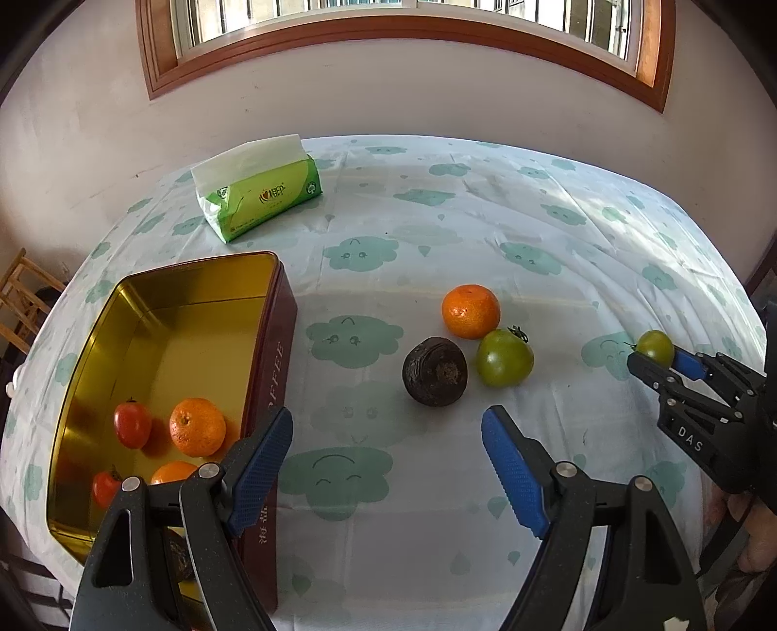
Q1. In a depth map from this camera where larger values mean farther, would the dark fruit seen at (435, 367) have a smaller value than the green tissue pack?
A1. yes

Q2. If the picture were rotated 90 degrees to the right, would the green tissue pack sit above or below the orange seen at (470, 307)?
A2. above

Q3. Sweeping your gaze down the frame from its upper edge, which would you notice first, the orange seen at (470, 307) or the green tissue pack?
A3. the green tissue pack

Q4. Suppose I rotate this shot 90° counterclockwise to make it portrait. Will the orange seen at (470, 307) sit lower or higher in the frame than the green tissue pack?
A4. higher

